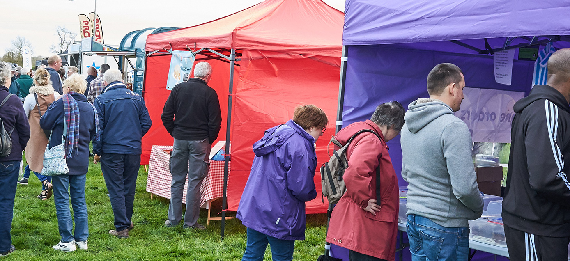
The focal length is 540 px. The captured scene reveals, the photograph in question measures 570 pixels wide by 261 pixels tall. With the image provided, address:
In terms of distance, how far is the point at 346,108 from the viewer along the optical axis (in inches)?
150

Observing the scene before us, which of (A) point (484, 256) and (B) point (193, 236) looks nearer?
(A) point (484, 256)

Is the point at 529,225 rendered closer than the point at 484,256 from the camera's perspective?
Yes

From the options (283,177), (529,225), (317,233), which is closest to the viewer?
(529,225)

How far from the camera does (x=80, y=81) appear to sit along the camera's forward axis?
491cm

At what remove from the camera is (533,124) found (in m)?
2.28

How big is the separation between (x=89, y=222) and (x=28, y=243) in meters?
0.87

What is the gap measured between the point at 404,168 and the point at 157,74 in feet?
19.0

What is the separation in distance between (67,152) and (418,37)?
10.4 feet

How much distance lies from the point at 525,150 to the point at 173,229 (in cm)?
419

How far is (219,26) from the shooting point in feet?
20.5

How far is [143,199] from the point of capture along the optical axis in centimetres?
706

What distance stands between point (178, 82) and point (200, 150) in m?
0.90

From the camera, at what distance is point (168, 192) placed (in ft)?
21.0

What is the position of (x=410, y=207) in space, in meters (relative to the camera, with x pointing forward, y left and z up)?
(2.75, -0.64, -0.40)

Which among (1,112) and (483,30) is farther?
(1,112)

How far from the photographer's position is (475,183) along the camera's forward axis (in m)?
2.49

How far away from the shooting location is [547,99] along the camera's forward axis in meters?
2.27

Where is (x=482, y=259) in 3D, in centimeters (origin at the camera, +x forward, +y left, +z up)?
(430, -160, -105)

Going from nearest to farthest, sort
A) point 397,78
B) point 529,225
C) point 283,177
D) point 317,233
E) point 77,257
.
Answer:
1. point 529,225
2. point 283,177
3. point 397,78
4. point 77,257
5. point 317,233

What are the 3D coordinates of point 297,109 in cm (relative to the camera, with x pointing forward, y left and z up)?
(346, -8, 13)

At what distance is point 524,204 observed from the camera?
7.63 feet

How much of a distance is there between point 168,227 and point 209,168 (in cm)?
77
